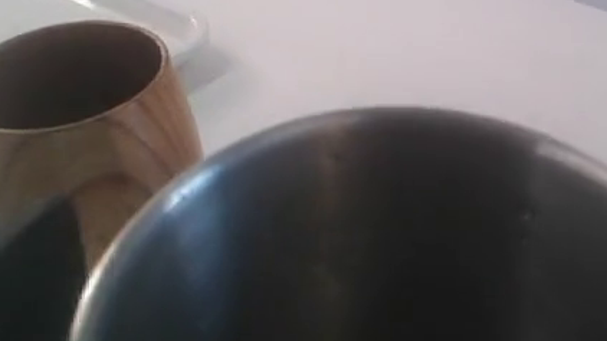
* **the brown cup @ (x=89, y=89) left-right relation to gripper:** left
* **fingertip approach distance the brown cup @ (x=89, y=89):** 134 mm
